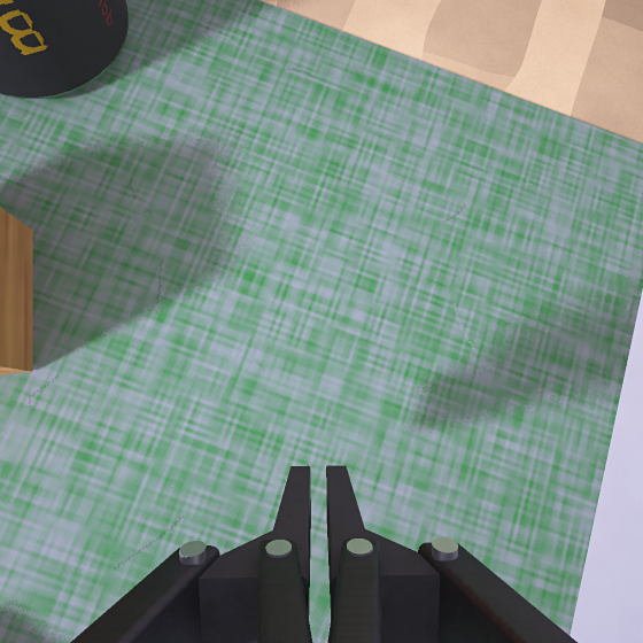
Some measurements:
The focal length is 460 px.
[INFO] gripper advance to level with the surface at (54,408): 1.3 inches
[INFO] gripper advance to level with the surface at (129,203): 2.2 inches
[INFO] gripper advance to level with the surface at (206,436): 1.3 inches
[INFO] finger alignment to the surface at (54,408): left: 3.4 inches, then up: 0.5 inches
